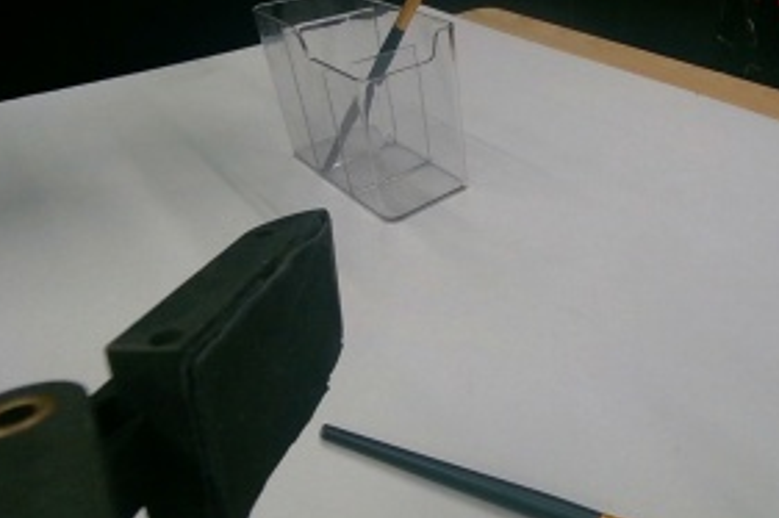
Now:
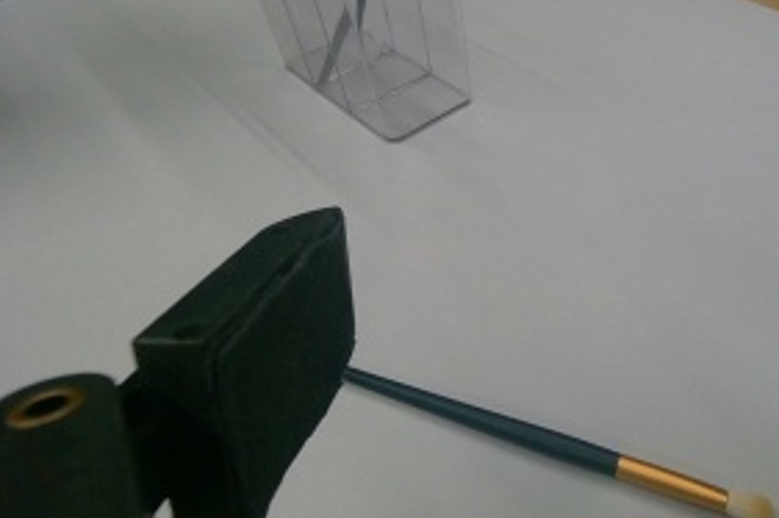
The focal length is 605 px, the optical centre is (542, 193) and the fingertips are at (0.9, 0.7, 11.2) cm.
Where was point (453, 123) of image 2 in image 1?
[448, 205]
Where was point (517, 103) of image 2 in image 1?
[510, 190]
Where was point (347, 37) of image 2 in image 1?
[354, 127]
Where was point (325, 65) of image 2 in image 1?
[331, 152]
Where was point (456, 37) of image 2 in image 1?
[454, 131]
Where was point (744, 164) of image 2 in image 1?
[727, 244]
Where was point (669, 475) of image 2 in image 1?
out of view
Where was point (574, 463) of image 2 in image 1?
out of view
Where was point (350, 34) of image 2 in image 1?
[357, 125]
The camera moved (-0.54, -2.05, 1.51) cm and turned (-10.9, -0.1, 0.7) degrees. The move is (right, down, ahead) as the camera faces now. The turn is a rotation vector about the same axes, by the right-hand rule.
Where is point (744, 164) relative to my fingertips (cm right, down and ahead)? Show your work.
In image 1: (727, 244)
Lens distortion: small
Without the rotation = (727, 244) rotated by (10.9, 0.1, -0.7) degrees = (729, 126)
Disparity in y = 126 − 164 = -38 px
Pixels from centre = 126 − 193 = -67 px
Depth = (focal length × move down − pixels from centre × move ahead) / disparity = (605 × (-2.05) − (-67) × 1.51) / (-38) = (-1240.25 − (-101.17)) / (-38) = -1139.08 / (-38) = 30.0 cm
Right of the camera = (x − centre x) × depth / focal length = (744 − 542) × 30.0 / 605 = 10.0 cm
Down from the camera = (y − centre y) × depth / focal length = (164 − 193) × 30.0 / 605 = -1.4 cm
From the fingertips = (right, down, depth) − fingertips = (10.0, -1.4, 30.0) − (0.9, 0.7, 11.2) = (9.1, -2.1, 18.8) cm
Between the fingers? no
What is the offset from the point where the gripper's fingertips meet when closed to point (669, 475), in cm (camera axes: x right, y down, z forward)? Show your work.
In image 1: out of view, so can't triangulate
Depth ≈ 18.8 cm
Right of the camera = (x − centre x) × depth / focal length = (669 − 542) × 18.8 / 605 = 3.9 cm
Down from the camera = (y − centre y) × depth / focal length = (475 − 193) × 18.8 / 605 = 8.8 cm
From the fingertips = (right, down, depth) − fingertips = (3.9, 8.8, 18.8) − (0.9, 0.7, 11.2) = (3.0, 8.1, 7.6) cm
Between the fingers? no
